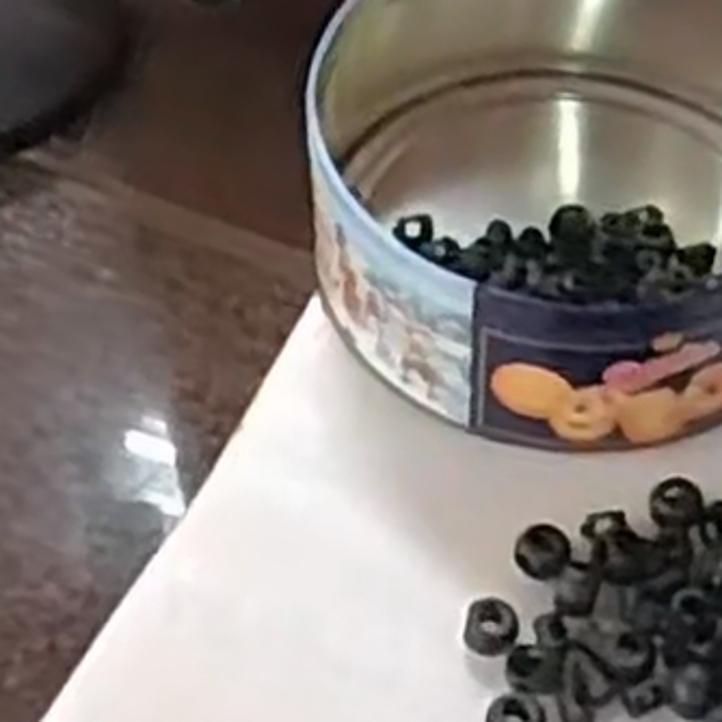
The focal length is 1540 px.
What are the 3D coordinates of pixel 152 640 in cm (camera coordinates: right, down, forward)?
(-6.2, 8.4, 46.4)

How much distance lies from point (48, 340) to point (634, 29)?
0.774 metres

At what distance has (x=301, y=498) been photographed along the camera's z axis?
1.663 ft

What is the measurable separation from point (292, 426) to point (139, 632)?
0.306ft

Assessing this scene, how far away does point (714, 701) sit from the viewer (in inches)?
17.51

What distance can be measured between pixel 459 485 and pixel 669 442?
0.073 meters

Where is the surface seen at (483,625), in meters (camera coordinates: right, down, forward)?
(0.037, 0.081, 0.465)

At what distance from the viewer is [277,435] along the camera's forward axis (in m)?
0.520

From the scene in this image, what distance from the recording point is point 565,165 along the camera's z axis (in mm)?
598

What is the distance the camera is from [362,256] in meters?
0.507

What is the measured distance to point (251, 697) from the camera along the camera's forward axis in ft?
1.507

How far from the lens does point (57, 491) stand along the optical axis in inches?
45.06

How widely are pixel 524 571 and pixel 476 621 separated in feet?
0.095

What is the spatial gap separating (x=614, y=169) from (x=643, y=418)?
0.156 metres

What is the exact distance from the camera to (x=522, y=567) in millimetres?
487

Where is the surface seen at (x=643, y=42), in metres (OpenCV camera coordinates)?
(0.105, -0.118, 0.577)

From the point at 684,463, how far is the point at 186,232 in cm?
86.3

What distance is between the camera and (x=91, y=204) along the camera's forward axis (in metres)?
1.368
